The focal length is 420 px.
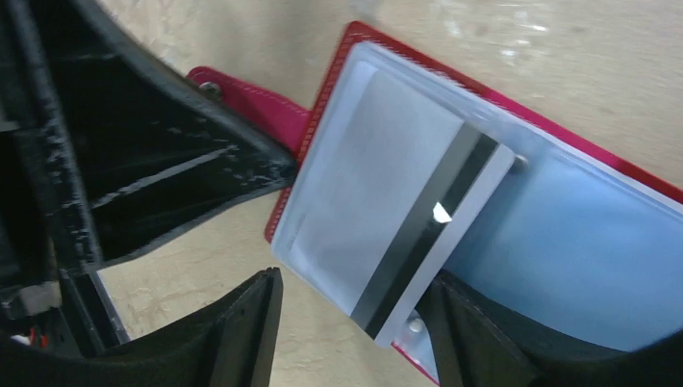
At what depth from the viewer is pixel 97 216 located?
124 millimetres

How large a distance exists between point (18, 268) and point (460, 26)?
0.465ft

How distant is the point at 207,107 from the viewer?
0.133 metres

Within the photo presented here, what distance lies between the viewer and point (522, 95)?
128 millimetres

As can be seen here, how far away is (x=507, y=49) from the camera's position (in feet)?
0.421

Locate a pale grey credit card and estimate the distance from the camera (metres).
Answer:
(396, 228), 0.142 metres

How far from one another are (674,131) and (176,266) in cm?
23.6

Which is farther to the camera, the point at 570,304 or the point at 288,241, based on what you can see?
the point at 288,241

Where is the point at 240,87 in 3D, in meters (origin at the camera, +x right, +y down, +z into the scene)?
(-0.046, -0.048, 0.191)

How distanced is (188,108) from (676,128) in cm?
14.1

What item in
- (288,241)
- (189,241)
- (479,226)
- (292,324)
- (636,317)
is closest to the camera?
(636,317)

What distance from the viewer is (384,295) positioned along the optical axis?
0.490ft

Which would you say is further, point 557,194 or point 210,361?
point 557,194

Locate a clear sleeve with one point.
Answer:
(338,170)

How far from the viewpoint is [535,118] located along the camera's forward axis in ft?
0.417

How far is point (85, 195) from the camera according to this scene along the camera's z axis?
4.51 inches

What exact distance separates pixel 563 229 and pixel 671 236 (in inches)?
1.03

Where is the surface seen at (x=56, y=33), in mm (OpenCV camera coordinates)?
(-66, -37, 97)

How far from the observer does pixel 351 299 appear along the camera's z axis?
15.8 cm
